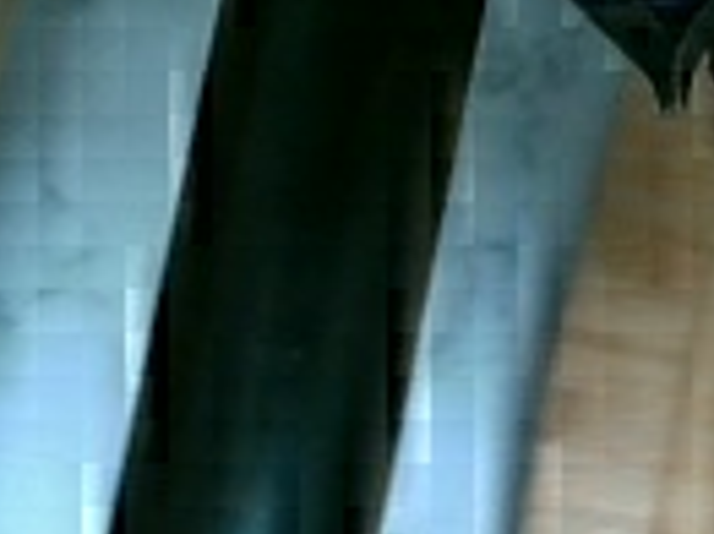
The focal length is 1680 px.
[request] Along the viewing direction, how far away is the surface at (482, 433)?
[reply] Roughly 21.4 cm
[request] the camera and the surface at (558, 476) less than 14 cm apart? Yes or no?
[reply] No
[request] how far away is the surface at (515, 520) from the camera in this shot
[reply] Roughly 21.1 cm
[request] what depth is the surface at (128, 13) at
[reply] Roughly 22.9 cm
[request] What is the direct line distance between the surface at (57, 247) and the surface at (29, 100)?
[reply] Roughly 2.0 cm
